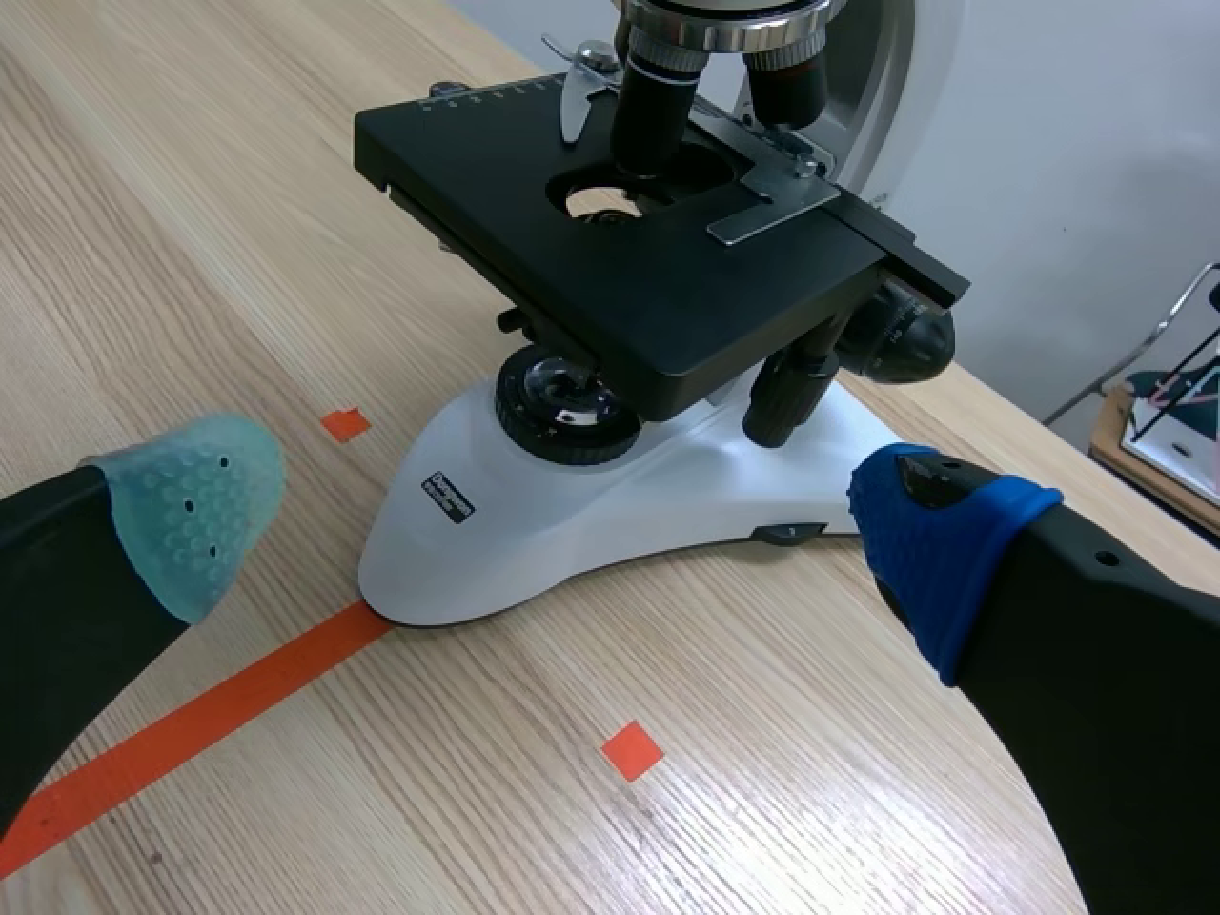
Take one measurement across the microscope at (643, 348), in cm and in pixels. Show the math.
Physical size ≈ 22.0 cm
Edge pixels: (576, 51), (689, 546)
Size in pixels = √((689 − 576)² + (546 − 51)²) = 508 px
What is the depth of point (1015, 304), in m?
1.336
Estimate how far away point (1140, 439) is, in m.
1.064
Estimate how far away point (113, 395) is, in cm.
36.3
